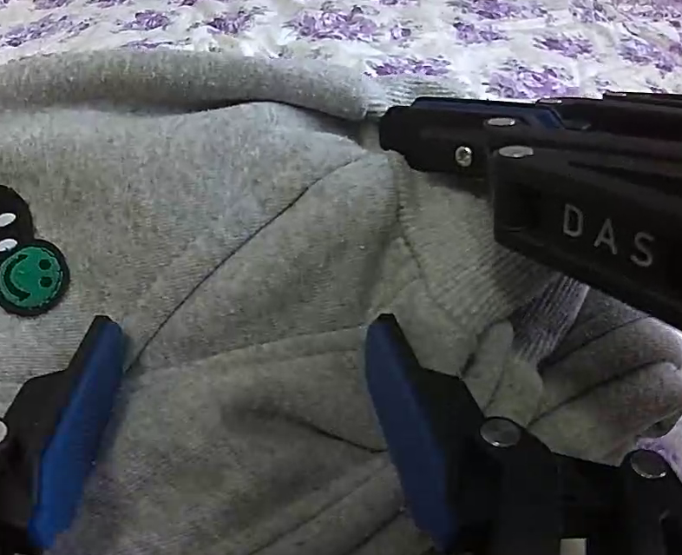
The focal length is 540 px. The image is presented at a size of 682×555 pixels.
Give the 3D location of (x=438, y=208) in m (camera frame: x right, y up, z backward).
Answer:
(0.024, 0.017, -0.130)

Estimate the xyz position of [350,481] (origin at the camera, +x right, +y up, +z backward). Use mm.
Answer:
(3, -44, -111)

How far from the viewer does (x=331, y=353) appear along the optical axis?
0.119 m

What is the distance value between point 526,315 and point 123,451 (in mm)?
94

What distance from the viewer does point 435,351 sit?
4.38 inches

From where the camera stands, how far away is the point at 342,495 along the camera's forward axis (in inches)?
4.29

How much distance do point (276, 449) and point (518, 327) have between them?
6.0cm

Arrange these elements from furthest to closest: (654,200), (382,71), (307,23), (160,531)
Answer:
1. (307,23)
2. (382,71)
3. (160,531)
4. (654,200)

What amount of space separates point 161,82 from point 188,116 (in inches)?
0.64

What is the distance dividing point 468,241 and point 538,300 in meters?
0.022

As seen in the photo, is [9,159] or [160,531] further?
[9,159]

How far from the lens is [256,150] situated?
5.39 inches

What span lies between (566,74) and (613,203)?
30.8cm

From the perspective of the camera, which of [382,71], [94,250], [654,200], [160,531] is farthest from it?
[382,71]

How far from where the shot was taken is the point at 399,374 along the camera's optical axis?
0.324ft

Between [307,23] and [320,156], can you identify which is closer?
[320,156]

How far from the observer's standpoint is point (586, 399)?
0.127 metres

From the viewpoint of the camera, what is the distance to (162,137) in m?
0.133

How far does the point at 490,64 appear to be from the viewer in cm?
33.2

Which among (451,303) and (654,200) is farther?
(451,303)

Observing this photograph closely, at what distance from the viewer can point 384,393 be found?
0.104 meters

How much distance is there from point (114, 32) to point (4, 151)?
295 mm

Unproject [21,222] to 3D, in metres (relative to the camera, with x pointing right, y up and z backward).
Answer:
(-0.081, 0.012, -0.118)
